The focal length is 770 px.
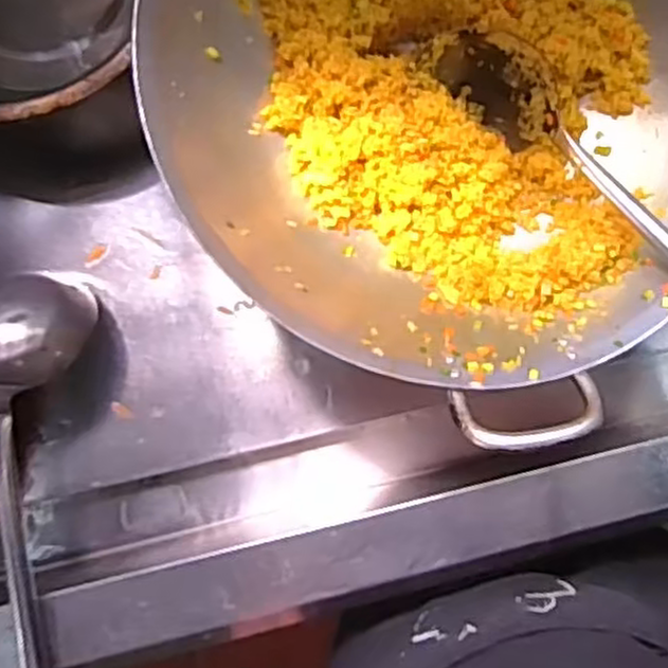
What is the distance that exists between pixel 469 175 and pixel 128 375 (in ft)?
1.158

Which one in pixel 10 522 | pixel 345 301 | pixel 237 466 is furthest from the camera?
pixel 237 466

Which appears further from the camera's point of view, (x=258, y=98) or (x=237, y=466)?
(x=237, y=466)

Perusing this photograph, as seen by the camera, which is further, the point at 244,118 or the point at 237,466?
the point at 237,466

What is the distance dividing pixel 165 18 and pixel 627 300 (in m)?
0.420

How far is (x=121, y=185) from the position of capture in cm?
73.2

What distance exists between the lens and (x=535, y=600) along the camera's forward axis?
648 millimetres

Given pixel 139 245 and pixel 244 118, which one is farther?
pixel 139 245

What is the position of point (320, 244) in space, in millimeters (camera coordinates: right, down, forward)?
(-10, -77, 638)

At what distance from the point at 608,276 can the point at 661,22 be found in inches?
9.23

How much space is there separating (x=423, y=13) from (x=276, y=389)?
1.213ft

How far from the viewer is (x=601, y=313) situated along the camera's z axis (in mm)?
603

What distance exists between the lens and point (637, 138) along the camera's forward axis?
646 mm

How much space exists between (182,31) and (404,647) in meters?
0.518

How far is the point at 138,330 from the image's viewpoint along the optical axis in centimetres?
73.9

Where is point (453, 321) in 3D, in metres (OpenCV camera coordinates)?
(0.099, -0.012, 0.628)

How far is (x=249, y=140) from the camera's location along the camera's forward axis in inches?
24.94

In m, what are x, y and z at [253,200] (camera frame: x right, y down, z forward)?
(-0.063, -0.109, 0.620)

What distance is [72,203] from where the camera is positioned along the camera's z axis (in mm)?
728

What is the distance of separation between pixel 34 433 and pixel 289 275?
0.292 m

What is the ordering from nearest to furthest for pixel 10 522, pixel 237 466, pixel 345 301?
1. pixel 345 301
2. pixel 10 522
3. pixel 237 466

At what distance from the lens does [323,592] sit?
0.696m

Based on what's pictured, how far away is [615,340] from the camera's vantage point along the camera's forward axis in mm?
580
